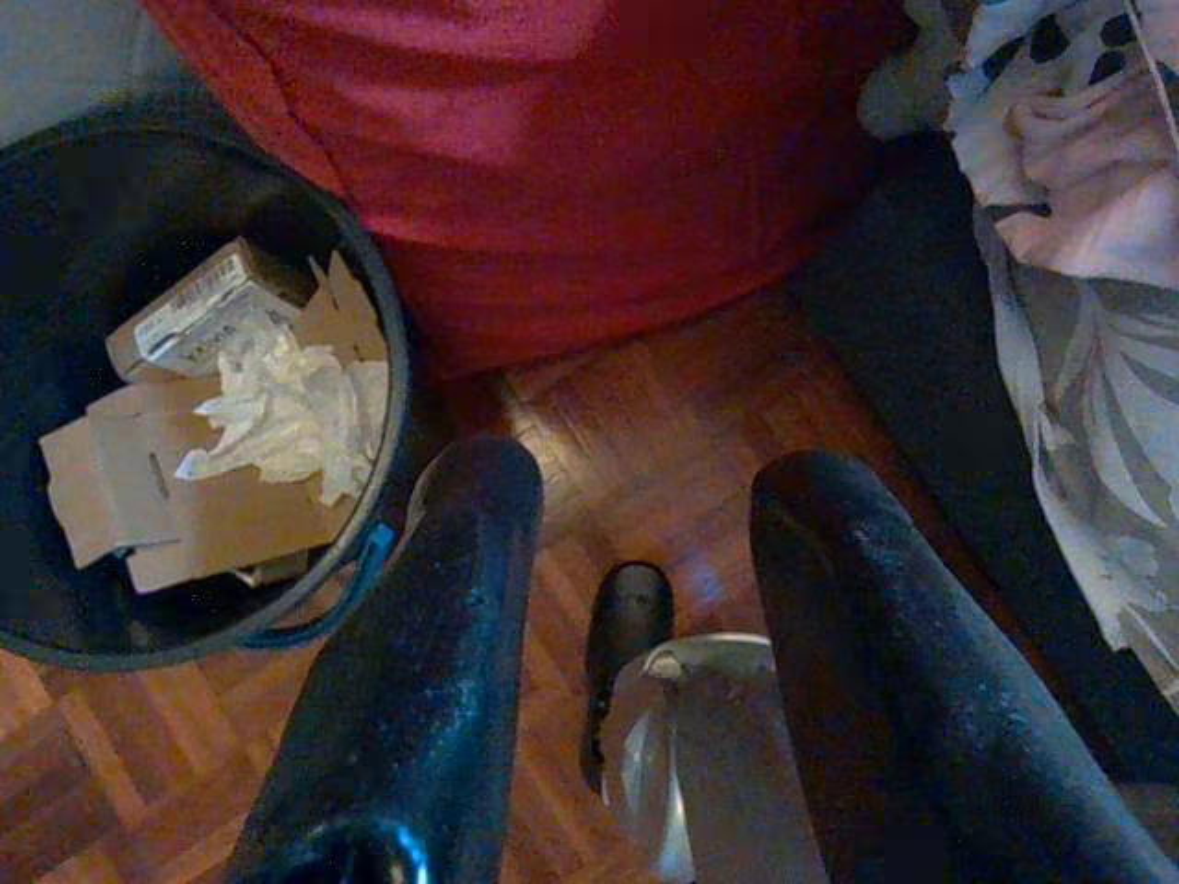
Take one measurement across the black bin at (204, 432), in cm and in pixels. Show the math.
Real span ≈ 28.6 cm
Endpoints: (204, 126), (204, 652)
Apparent span = 652 - 126 = 526 px
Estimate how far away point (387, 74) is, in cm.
28.5
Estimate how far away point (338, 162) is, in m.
0.348
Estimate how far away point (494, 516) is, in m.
0.079
